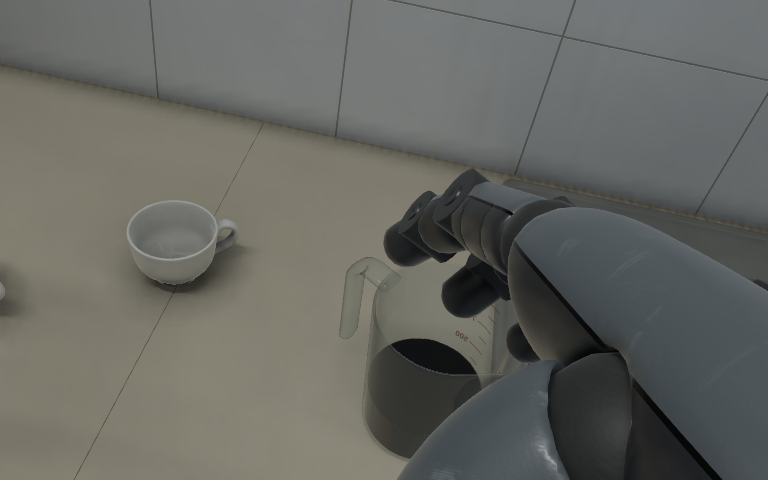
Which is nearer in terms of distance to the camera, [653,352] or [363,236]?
[653,352]

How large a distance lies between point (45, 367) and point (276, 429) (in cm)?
21.8

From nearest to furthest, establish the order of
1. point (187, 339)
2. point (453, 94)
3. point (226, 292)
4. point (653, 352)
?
point (653, 352), point (187, 339), point (226, 292), point (453, 94)

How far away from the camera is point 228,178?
862mm

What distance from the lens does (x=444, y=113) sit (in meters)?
0.91

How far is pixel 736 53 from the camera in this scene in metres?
0.80

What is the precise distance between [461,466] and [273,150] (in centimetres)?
85.6

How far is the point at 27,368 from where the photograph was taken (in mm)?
630

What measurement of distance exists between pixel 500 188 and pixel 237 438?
1.666 ft

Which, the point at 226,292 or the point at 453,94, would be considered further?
the point at 453,94

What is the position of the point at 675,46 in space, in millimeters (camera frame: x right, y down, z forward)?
(333, -221, 800)

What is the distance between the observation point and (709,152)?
0.88 m

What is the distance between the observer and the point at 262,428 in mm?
621

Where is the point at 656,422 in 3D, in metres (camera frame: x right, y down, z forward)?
(0.029, 0.019, 0.073)

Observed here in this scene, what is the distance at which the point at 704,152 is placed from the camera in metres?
0.88

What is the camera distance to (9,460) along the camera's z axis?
1.860 feet

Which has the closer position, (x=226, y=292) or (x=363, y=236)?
(x=226, y=292)

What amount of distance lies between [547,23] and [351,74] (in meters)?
0.25

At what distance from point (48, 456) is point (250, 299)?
0.772 feet

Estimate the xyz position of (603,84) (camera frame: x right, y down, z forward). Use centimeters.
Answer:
(26.5, -18.8, 84.5)

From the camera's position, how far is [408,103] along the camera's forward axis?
2.970 feet

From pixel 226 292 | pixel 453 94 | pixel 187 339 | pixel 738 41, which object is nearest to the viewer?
pixel 187 339

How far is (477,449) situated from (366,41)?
817mm
